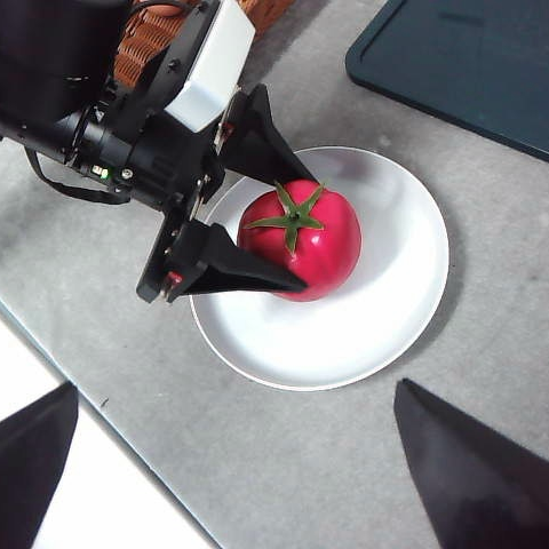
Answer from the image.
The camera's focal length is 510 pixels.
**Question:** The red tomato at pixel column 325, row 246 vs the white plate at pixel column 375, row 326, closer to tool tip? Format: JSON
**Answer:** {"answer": "red tomato"}

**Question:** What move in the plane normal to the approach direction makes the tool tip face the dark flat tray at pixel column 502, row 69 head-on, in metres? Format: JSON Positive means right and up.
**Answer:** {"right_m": 0.192, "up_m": 0.074}

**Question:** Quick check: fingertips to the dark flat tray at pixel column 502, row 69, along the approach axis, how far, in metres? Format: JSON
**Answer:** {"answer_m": 0.299}

